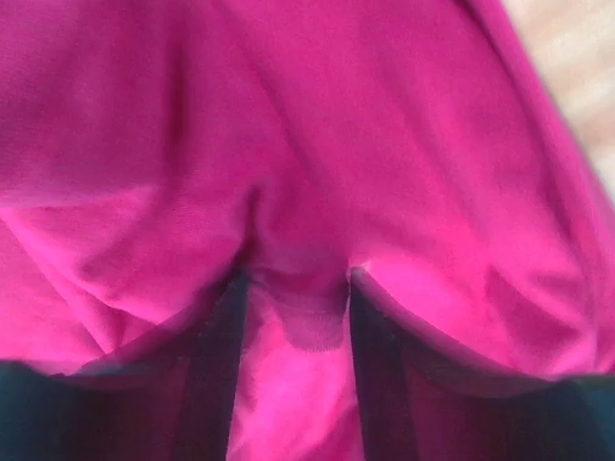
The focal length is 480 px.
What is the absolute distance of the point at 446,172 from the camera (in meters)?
0.13

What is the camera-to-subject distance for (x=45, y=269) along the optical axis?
0.12 meters

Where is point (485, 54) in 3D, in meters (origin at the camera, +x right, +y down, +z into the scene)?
(0.043, -0.043, 0.114)

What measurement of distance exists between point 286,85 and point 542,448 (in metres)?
0.10

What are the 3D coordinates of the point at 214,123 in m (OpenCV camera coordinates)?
(-0.022, -0.026, 0.113)

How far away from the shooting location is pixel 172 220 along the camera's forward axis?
118 mm

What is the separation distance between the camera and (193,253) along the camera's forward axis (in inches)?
4.96

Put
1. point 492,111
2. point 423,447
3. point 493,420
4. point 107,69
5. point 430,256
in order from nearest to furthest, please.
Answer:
point 493,420 → point 423,447 → point 107,69 → point 492,111 → point 430,256

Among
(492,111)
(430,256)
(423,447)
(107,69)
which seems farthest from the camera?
(430,256)

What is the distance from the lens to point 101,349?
0.496 ft

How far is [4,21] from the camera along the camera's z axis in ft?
0.25

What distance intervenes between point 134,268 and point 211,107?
0.151 ft

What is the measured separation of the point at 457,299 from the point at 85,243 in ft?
0.38

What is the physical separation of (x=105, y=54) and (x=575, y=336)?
14.9 centimetres

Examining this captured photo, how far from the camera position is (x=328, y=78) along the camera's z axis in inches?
4.59

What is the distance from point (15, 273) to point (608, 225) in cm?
17.5

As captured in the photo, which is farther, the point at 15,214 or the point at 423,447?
the point at 15,214

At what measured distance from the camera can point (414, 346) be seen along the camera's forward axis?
3.50 inches

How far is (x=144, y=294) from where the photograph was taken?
0.414 ft

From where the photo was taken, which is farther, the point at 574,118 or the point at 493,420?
the point at 574,118

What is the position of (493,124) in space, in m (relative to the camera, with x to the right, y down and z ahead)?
(0.048, -0.027, 0.122)

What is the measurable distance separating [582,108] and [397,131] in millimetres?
58

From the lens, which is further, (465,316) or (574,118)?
(465,316)
